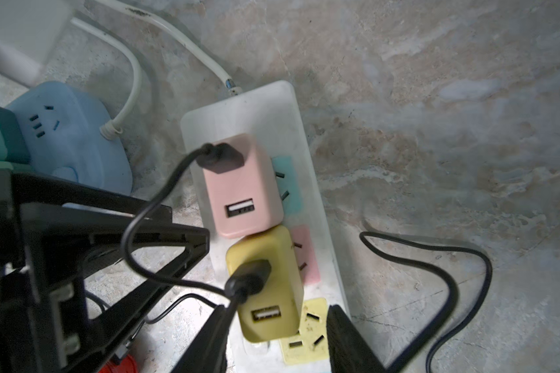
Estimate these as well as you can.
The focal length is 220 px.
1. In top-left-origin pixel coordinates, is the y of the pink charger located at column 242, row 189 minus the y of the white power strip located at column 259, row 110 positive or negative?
Positive
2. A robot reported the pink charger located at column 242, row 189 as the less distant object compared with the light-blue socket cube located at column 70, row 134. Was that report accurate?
Yes
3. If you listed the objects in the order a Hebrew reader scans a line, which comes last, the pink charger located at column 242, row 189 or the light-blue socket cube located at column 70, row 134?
The light-blue socket cube
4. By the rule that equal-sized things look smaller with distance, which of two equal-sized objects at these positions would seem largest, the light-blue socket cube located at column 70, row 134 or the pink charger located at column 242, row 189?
The pink charger
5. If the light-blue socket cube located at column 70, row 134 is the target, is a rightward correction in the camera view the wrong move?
Yes
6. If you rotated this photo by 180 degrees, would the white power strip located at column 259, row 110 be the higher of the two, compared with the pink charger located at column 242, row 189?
No
